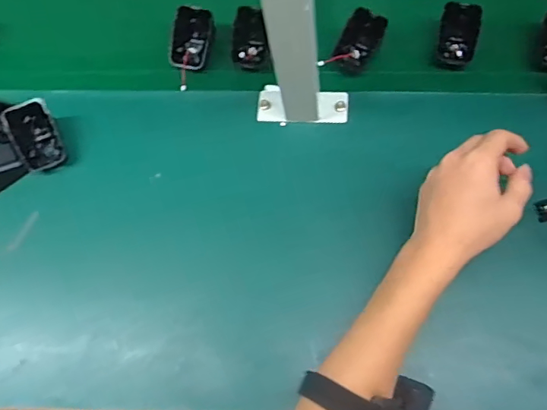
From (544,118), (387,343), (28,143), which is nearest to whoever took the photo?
(387,343)

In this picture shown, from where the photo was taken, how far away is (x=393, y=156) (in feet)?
1.83

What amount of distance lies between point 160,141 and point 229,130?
81mm

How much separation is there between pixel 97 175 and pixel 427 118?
1.269 ft

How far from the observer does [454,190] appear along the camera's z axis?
370 mm

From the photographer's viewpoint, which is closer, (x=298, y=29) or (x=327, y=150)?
(x=298, y=29)

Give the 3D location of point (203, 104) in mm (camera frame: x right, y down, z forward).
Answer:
(-78, -115, 567)

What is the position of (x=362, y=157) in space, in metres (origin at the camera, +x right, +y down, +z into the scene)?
(0.105, -0.056, 0.559)

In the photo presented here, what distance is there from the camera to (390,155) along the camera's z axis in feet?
1.84

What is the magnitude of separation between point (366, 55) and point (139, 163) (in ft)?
0.97

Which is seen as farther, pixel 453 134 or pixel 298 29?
pixel 453 134

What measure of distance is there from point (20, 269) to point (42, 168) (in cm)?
12.1

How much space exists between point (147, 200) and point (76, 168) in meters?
0.08

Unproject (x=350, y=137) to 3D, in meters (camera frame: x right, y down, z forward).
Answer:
(0.090, -0.078, 0.552)

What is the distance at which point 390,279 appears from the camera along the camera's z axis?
378 mm

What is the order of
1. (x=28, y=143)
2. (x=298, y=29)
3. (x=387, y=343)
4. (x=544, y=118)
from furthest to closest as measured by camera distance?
(x=28, y=143) > (x=544, y=118) > (x=298, y=29) > (x=387, y=343)

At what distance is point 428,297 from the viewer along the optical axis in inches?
14.27

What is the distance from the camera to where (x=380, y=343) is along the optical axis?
0.36 m

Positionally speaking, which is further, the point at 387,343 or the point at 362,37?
the point at 362,37

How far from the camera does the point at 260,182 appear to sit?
58.0 cm

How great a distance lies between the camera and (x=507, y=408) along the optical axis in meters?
0.41

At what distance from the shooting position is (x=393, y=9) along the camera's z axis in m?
1.78

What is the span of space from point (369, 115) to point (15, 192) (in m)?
0.41
